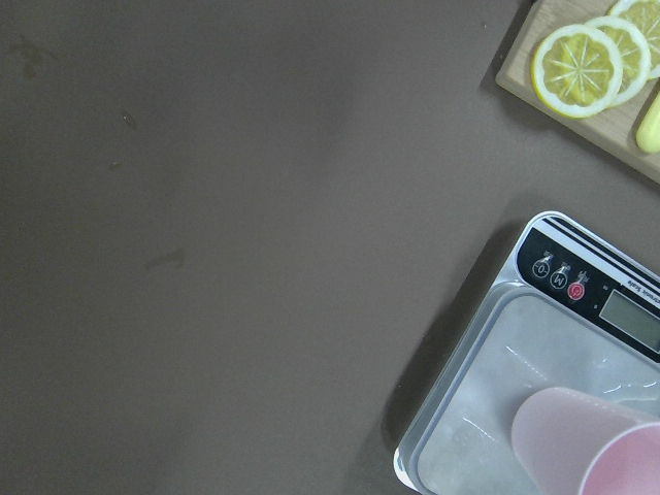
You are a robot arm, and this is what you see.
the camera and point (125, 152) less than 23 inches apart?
yes
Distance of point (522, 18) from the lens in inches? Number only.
12.7
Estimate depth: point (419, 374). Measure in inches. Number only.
12.9
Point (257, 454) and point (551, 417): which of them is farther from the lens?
point (257, 454)
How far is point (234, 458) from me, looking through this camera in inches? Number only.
12.5
